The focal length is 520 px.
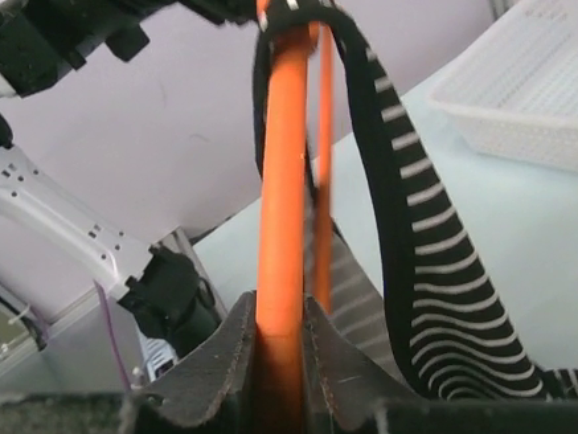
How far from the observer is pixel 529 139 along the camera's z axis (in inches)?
22.69

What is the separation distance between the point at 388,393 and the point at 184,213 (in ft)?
2.870

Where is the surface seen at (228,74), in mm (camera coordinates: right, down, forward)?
(-100, -232, 859)

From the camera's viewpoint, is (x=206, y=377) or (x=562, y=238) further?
(x=562, y=238)

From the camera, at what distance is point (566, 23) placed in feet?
2.473

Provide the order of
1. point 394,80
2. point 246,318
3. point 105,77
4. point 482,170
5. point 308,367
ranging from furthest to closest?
point 394,80, point 105,77, point 482,170, point 246,318, point 308,367

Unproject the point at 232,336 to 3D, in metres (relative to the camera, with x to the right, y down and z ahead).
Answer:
(-0.012, 0.025, 0.105)

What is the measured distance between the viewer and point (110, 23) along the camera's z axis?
30.7 centimetres

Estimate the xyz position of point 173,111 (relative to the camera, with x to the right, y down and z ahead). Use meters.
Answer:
(-0.188, -0.171, 0.849)

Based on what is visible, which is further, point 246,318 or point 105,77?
point 105,77

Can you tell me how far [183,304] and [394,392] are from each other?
0.532 m

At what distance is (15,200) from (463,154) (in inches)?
21.92

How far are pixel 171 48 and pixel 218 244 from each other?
31.4 centimetres

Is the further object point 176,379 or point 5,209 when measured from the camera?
point 5,209

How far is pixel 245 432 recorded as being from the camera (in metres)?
0.083

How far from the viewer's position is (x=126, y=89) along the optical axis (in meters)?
0.807

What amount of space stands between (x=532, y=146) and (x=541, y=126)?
0.183ft

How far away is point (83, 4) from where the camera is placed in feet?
0.989

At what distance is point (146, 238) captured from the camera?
0.921 meters

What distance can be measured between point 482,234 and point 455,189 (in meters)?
0.096

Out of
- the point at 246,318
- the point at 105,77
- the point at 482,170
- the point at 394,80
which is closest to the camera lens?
the point at 246,318

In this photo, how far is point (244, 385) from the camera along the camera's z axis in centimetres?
8.3

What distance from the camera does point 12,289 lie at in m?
0.852
